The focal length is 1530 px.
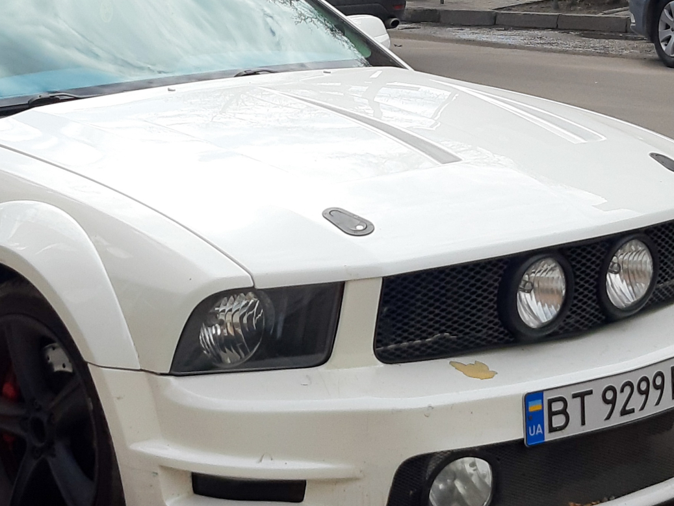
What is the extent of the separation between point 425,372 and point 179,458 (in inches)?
21.2

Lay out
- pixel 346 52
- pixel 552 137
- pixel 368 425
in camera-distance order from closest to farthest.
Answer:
pixel 368 425 → pixel 552 137 → pixel 346 52

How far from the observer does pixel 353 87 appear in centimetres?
443

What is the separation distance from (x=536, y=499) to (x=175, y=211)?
99 cm

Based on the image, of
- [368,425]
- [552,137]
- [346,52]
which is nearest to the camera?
[368,425]

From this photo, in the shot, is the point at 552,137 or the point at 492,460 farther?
the point at 552,137

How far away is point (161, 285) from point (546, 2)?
15.9 m

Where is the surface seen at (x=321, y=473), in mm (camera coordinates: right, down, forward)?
(-33, 444, 3131)

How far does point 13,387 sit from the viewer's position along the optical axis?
12.0ft

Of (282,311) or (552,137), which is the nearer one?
(282,311)

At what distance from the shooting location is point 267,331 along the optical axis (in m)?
3.17

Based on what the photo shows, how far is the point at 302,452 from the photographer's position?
10.2ft

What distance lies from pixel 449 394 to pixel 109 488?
0.77m

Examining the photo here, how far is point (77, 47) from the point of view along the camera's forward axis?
14.3 feet

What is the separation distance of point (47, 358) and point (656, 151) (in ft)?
5.45

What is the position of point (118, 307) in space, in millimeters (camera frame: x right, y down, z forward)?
(-461, 116, 3215)

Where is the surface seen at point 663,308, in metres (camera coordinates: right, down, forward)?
(0.76, 0.13, 3.65)

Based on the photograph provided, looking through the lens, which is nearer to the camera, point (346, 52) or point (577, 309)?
point (577, 309)

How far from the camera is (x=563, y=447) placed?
3.33m

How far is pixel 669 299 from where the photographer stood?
368 centimetres

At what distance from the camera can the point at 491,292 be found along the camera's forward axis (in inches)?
130

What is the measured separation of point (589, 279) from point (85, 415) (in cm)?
117

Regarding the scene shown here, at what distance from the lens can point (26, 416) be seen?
11.7 feet
